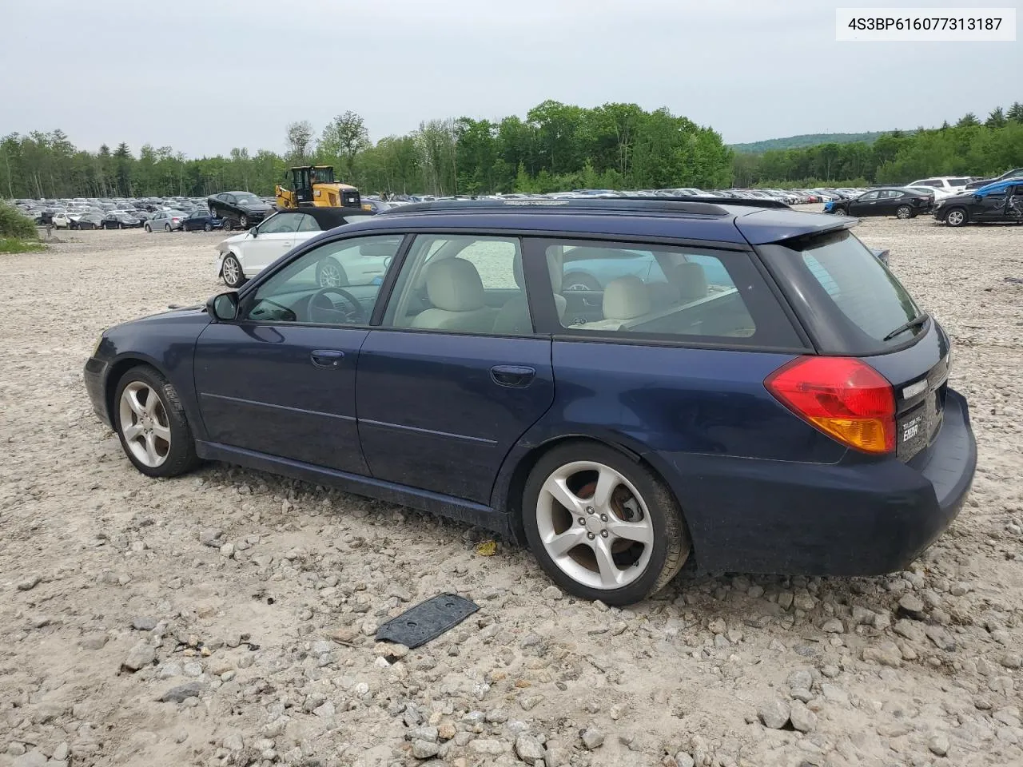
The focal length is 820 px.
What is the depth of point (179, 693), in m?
2.975
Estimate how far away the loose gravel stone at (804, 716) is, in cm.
270.9
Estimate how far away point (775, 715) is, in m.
2.754
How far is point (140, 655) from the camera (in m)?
3.178
